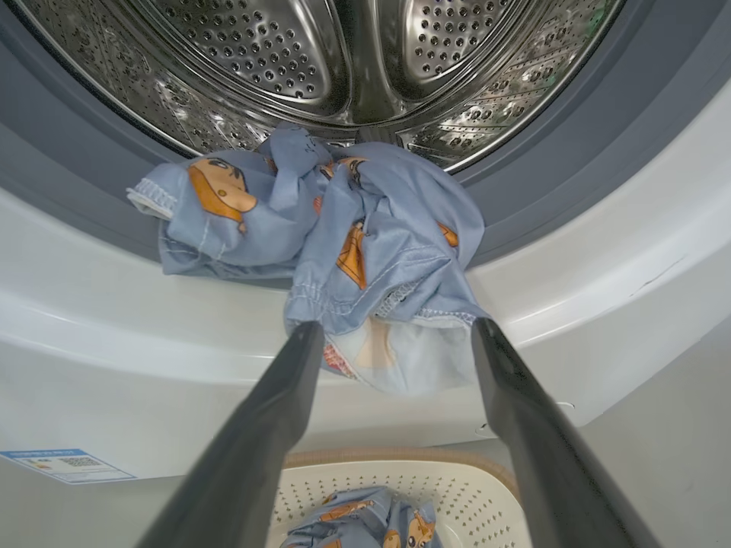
### The spot at pixel <199, 167> is it farther from camera than the spot at pixel <611, 185>?
A. No
B. Yes
A

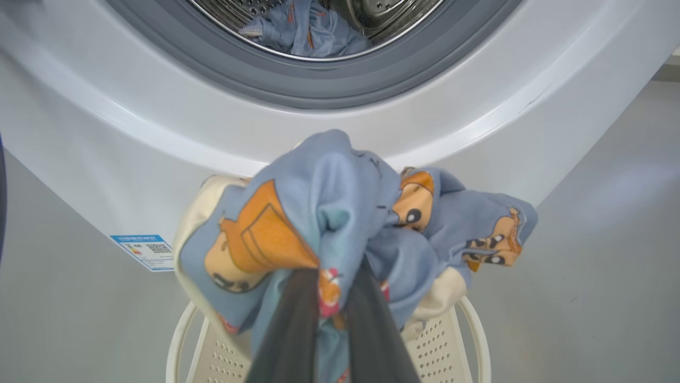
### The blue label @ <146, 251> is it farther from camera than the spot at pixel <145, 211>?
A. Yes
B. No
A

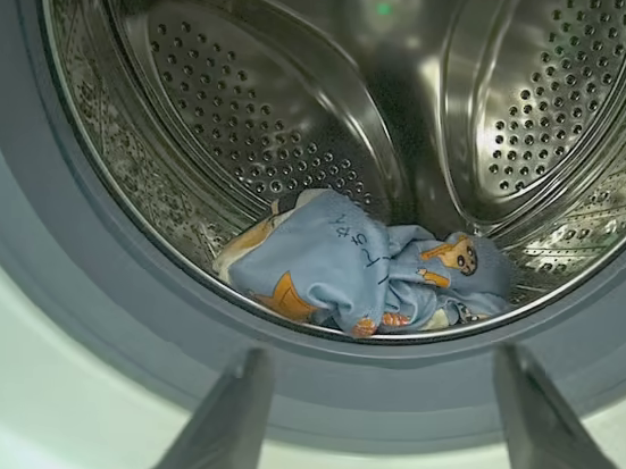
### The spot at pixel <426, 106> is it farther from camera than the spot at pixel <355, 461>?
A. No
B. Yes
B

